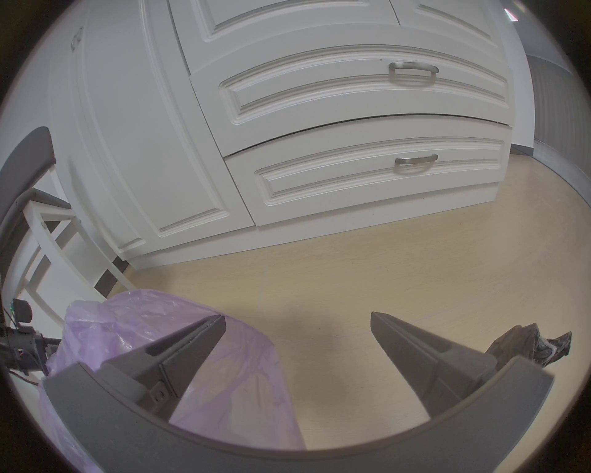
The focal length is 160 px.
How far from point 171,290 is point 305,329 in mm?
454

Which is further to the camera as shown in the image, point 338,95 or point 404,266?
point 404,266

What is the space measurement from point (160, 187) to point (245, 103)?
305 mm

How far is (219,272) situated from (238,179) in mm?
271

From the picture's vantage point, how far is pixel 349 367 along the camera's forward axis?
7.47 inches

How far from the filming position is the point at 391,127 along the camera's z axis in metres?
0.239

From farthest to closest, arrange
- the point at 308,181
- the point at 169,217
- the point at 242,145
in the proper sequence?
the point at 169,217 → the point at 308,181 → the point at 242,145

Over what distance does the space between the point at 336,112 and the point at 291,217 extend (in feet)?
0.796

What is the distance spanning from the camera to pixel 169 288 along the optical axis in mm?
439

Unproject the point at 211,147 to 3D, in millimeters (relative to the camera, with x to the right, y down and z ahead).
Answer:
(-172, -184, 277)

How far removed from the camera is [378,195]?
33.6 centimetres

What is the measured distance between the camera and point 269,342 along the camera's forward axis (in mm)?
254

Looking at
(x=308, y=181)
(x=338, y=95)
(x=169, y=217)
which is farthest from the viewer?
(x=169, y=217)

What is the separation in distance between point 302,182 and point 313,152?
0.213 ft

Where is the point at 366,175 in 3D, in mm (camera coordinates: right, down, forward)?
(152, -132, 310)

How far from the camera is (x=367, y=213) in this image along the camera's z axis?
14.80 inches

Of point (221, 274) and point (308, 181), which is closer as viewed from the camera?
point (308, 181)

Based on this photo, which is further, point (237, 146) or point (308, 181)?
point (308, 181)

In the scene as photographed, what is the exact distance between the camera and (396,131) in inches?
9.53

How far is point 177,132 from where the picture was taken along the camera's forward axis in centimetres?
25.1

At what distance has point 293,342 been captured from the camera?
245 millimetres

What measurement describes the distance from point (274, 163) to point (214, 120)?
0.482ft

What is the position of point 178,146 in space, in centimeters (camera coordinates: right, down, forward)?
(-25.4, -19.7, 27.0)
